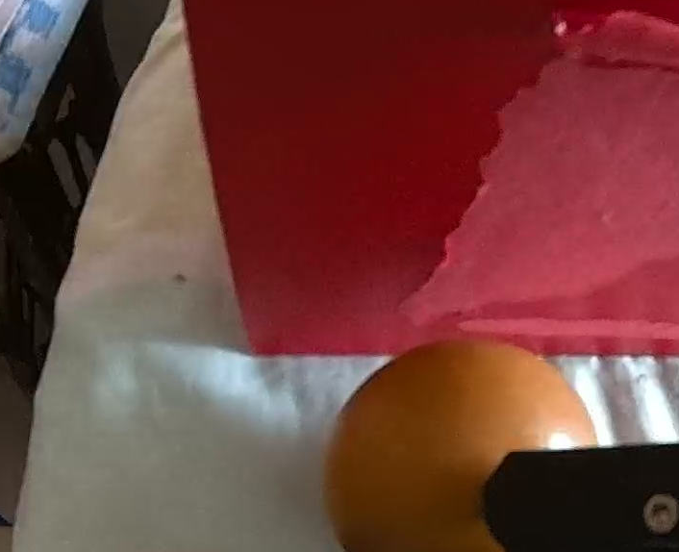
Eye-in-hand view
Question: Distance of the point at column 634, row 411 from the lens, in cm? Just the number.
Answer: 18.0

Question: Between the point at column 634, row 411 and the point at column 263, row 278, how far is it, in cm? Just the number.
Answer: 10.5

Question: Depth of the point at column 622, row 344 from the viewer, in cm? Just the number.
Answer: 18.9

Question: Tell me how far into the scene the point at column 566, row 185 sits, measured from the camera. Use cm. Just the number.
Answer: 13.5

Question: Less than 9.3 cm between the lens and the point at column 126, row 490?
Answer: no

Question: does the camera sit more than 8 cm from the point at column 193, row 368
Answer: yes

